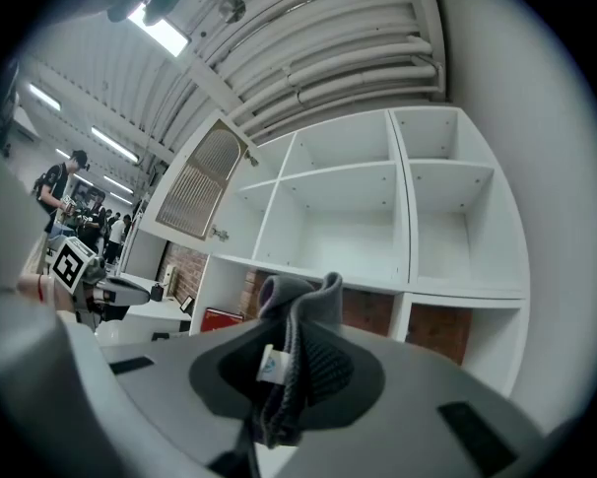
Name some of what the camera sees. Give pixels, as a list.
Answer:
- shelf [390,280]

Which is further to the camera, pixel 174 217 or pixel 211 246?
pixel 211 246

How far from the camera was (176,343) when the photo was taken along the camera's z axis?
5.2cm

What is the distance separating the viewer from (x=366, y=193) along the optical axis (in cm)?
48.8

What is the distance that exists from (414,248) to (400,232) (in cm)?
6.9

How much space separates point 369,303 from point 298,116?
145.8 centimetres

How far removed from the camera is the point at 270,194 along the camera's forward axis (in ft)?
2.106

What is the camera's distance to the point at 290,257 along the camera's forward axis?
62.2 centimetres

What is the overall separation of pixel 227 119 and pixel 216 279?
79.9 cm

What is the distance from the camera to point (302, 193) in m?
0.583

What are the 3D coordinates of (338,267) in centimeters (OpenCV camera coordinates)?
(15.6, 11.1, 56.3)

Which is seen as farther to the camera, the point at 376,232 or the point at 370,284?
the point at 376,232

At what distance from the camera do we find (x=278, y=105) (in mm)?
1008

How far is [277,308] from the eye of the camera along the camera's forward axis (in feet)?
0.336

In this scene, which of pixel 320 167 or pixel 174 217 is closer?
pixel 174 217

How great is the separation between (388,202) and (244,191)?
24.06 inches

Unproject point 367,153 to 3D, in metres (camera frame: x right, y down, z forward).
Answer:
(0.342, -0.422, 0.641)

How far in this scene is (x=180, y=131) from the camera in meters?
1.675
